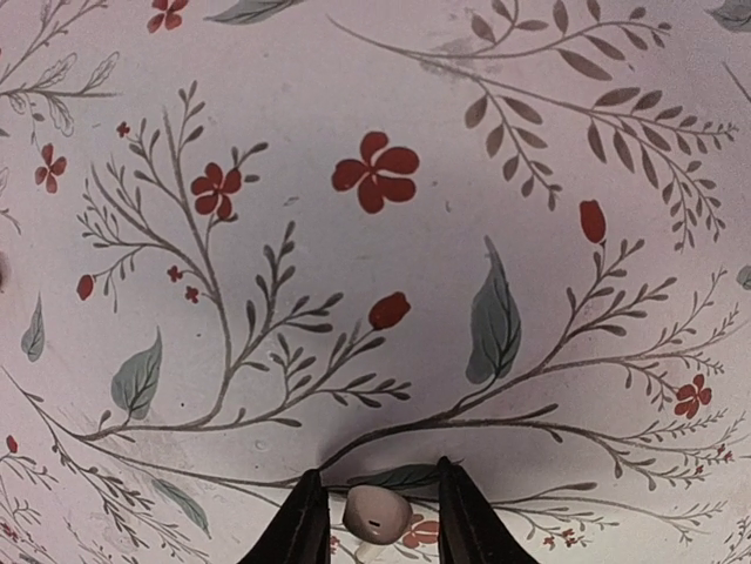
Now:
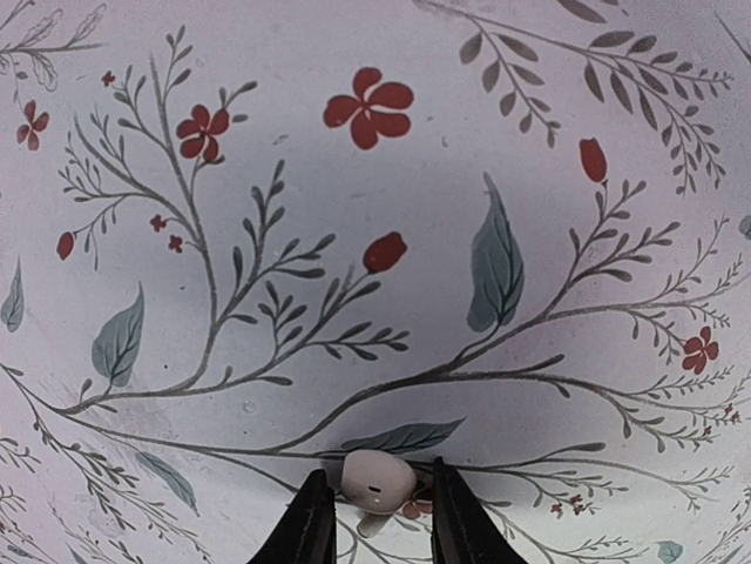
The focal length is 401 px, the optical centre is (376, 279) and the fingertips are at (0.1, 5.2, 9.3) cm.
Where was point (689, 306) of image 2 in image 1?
[683, 356]
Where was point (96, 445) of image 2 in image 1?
[114, 470]
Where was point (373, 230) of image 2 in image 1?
[379, 290]
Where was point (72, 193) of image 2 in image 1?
[91, 238]
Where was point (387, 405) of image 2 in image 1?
[389, 447]
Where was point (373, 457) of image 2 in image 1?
[375, 492]
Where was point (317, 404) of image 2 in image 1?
[324, 445]
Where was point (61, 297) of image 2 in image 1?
[81, 335]
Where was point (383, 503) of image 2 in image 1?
[381, 536]
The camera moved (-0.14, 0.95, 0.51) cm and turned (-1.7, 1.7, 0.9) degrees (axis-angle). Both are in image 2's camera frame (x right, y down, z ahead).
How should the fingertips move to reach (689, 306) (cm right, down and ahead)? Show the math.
Same point in image 1: (683, 356)
Lens distortion: too large to triangulate
Depth by eye ≈ 8.1 cm
Right of the camera ≈ 8.0 cm
Down from the camera ≈ 0.7 cm
From the fingertips = (right, down, depth) - fingertips = (8.0, 0.7, 8.1) - (0.1, 5.2, 9.3) = (7.9, -4.5, -1.2) cm
Between the fingers? no
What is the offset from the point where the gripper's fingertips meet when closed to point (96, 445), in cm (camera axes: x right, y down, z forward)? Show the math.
Same point in image 1: (114, 470)
Lens distortion: too large to triangulate
Depth by eye ≈ 9.7 cm
Right of the camera ≈ -8.8 cm
Down from the camera ≈ 5.2 cm
From the fingertips = (right, down, depth) - fingertips = (-8.8, 5.2, 9.7) - (0.1, 5.2, 9.3) = (-8.9, 0.0, 0.4) cm
Between the fingers? no
